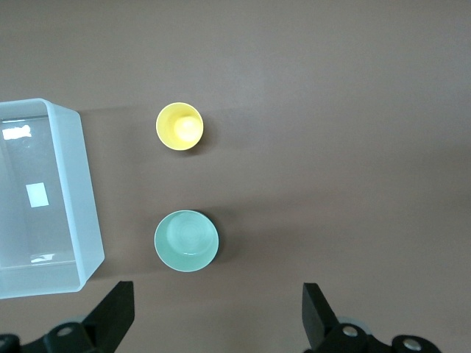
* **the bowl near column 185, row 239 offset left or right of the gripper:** 96 millimeters left
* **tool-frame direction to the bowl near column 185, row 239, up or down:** down
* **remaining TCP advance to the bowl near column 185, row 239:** 409 millimeters
